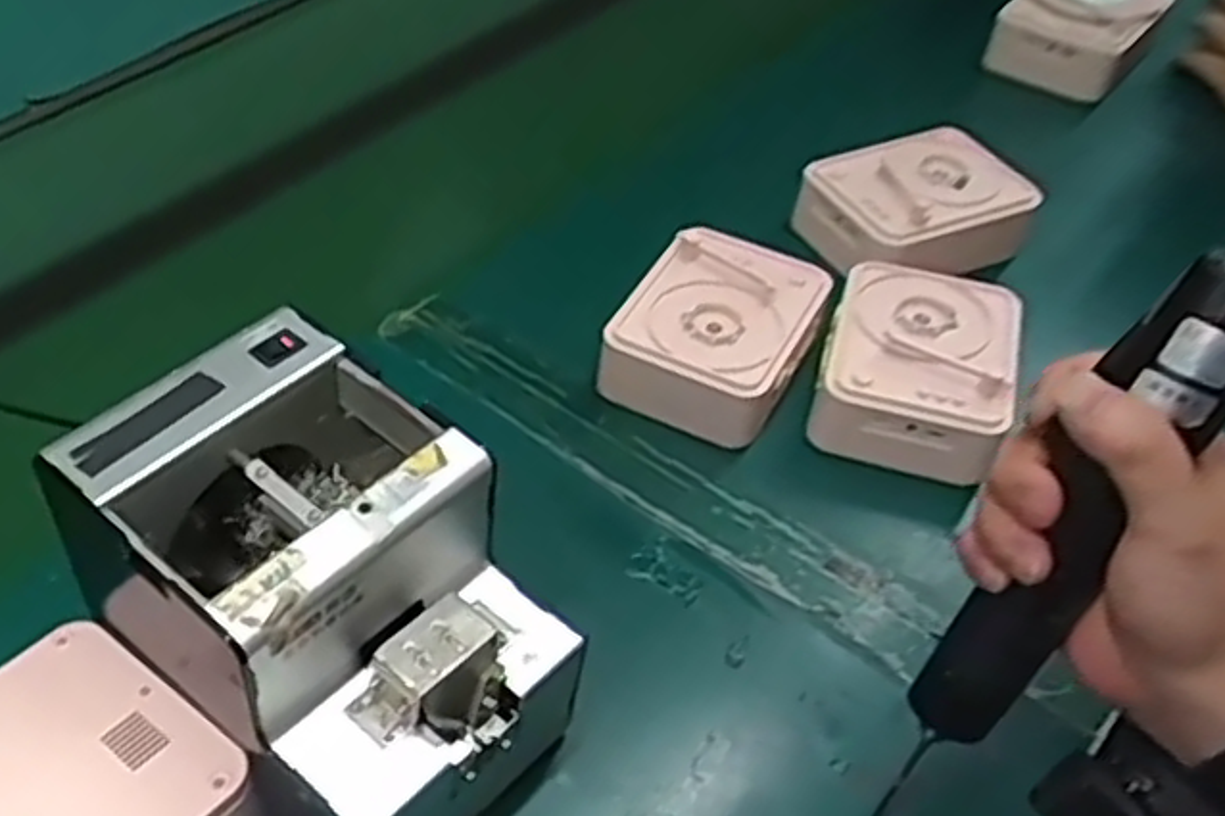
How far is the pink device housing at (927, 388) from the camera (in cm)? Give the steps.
Endpoints: (943, 275), (898, 472)
Real span: about 11.5 cm
Apparent span = sqrt((943 - 898)^2 + (472 - 275)^2) = 202 px
Focal length: about 1140 px
Depth = focal length * real span / apparent span = 1140 * 11.5 / 202 = 64.9 cm
